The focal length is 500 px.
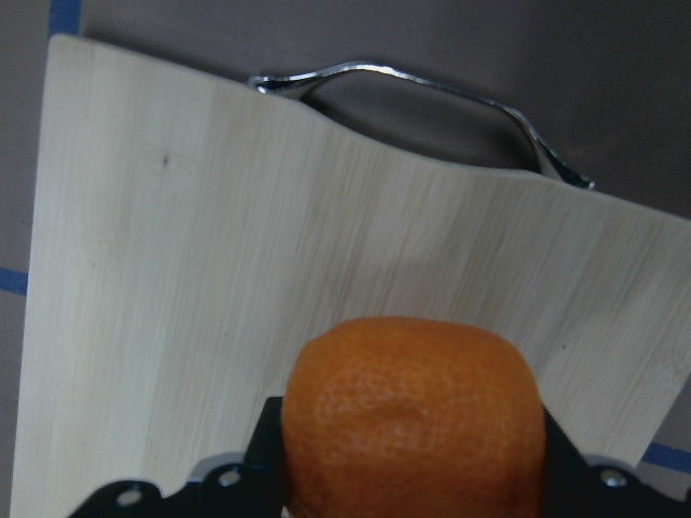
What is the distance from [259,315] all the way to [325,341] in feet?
0.188

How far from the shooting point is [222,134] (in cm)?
17.3

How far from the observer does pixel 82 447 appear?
221 mm

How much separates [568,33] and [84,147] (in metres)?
0.170

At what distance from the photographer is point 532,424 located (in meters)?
0.135

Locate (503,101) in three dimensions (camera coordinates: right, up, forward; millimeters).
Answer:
(53, 54, 174)

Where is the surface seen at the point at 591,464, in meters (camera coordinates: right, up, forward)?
(0.056, -0.048, 0.115)

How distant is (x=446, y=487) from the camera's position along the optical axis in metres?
0.128

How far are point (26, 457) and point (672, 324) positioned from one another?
277 millimetres

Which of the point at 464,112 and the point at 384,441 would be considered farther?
the point at 464,112

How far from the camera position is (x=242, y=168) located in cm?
17.7

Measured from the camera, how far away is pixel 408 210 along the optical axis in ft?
0.590

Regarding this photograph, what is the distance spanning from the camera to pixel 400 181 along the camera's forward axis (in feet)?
0.583

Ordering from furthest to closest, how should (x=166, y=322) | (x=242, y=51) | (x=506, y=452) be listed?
(x=166, y=322) → (x=242, y=51) → (x=506, y=452)

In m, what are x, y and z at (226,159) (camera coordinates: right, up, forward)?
(-0.044, 0.035, 0.176)

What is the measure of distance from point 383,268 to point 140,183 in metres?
0.093

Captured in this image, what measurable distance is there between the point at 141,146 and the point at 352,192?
0.076 meters

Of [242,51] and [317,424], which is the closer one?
[317,424]

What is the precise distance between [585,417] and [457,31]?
154 mm

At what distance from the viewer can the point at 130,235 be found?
186mm

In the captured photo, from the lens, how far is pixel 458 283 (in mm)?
184

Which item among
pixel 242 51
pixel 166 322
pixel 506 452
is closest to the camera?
pixel 506 452
